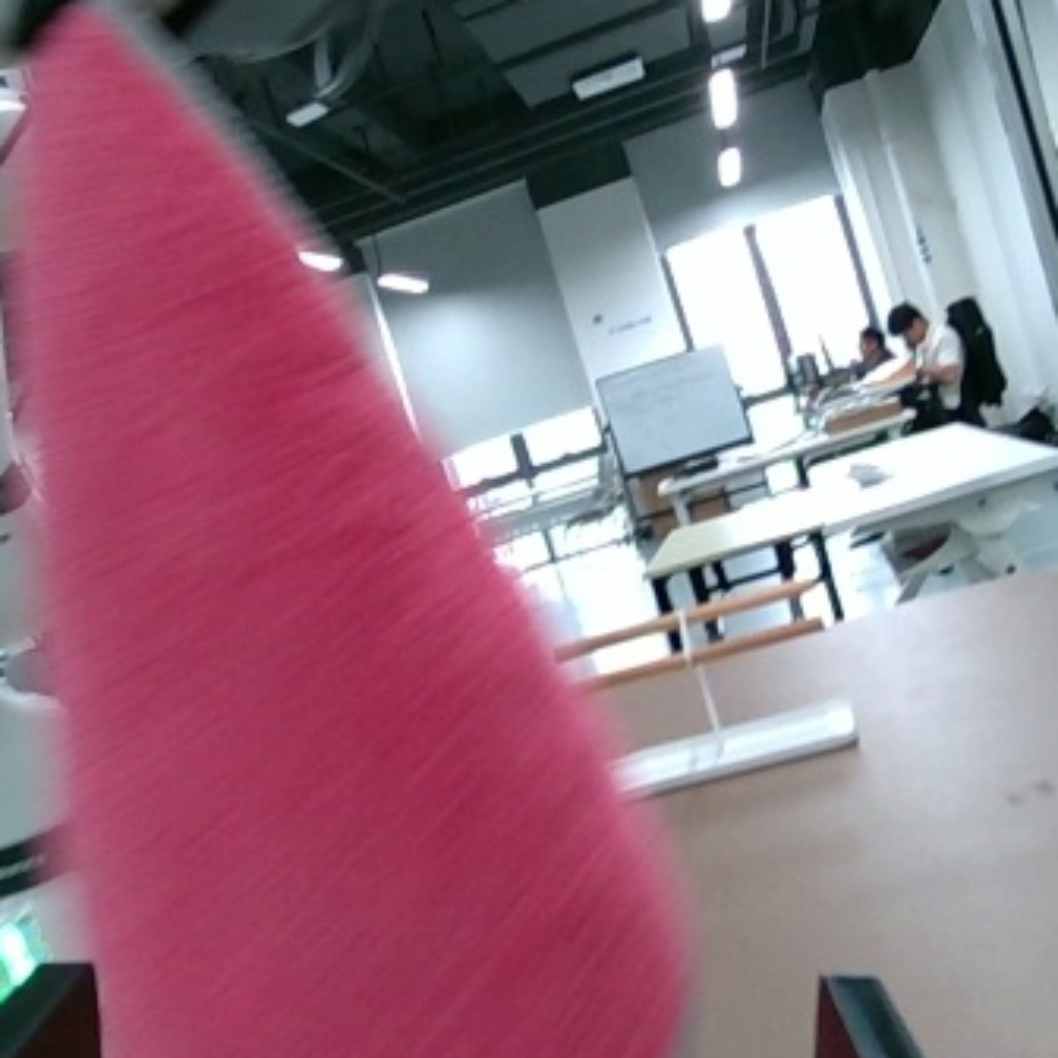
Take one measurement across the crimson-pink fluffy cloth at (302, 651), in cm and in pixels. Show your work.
Physical size ≈ 6.4 cm
Endpoints: (58, 687), (532, 619)
Apparent size = sqrt((532 - 58)^2 + (687 - 619)^2) = 479 px
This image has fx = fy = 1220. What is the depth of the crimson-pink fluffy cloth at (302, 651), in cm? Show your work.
Distance = focal length * physical size / apparent size = 1220 * 6.4 / 479 = 16.3 cm
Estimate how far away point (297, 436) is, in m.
0.173
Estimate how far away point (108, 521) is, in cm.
16.7
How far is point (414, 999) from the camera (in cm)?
14.8
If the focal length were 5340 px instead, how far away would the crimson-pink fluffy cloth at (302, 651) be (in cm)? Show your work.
Distance = focal length * physical size / apparent size = 5340 * 6.4 / 479 = 71.3 cm
